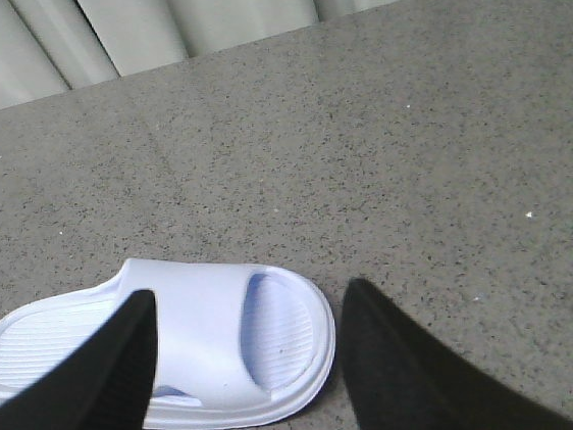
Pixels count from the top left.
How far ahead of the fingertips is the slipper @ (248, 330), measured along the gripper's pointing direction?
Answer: 14.1 cm.
